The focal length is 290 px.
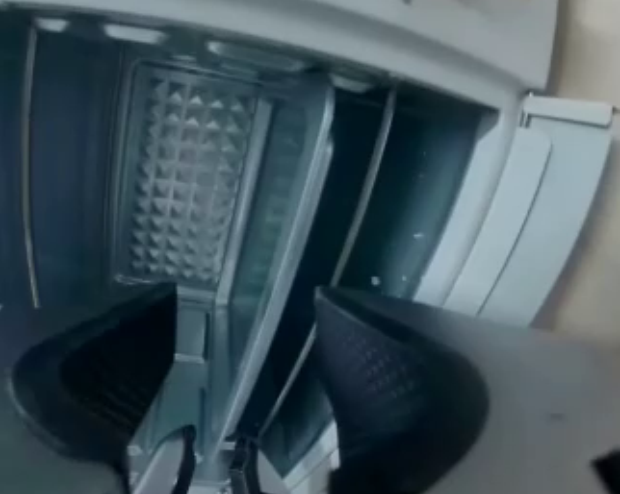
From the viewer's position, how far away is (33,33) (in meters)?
0.071

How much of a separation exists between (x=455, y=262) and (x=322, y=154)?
70 millimetres

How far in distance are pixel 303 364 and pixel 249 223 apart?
0.177m

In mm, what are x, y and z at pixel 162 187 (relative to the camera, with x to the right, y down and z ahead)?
(-177, -65, 318)

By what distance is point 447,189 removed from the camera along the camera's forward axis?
0.125 meters

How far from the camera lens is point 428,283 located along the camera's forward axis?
5.22 inches

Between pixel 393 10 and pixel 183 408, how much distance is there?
0.350 m

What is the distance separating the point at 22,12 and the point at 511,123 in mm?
185

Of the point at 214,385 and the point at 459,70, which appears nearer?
the point at 459,70

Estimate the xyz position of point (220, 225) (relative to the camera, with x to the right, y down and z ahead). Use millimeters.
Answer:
(-112, -23, 361)

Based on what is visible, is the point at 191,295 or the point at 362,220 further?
the point at 191,295

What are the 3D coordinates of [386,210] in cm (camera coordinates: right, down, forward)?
(4.2, -1.9, 16.5)

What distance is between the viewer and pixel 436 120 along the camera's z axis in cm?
12.7

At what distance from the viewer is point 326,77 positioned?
0.113 metres

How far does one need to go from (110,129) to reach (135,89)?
55mm

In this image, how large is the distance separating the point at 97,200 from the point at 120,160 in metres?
0.055

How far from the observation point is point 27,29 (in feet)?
0.221

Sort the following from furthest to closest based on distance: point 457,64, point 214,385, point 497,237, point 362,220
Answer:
point 214,385 > point 362,220 > point 497,237 > point 457,64

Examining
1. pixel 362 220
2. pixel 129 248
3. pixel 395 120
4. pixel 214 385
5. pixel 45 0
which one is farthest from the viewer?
pixel 129 248

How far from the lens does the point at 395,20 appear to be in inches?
2.30

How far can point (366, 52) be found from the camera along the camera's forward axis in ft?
0.220

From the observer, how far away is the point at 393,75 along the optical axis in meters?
0.077

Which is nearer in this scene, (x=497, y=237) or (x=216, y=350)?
(x=497, y=237)
